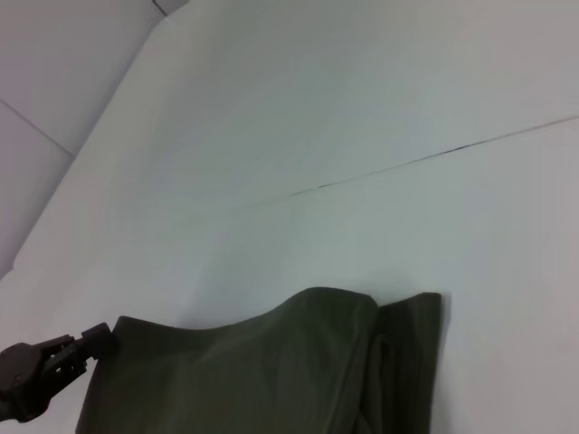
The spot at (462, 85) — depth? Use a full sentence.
As far as I can tell, the spot at (462, 85) is 40.8 centimetres from the camera.
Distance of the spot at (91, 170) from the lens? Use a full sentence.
The spot at (91, 170) has a depth from the camera of 83.7 centimetres.
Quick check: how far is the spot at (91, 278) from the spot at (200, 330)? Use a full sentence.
The straight-line distance between the spot at (91, 278) and the spot at (200, 330) is 23.8 centimetres.
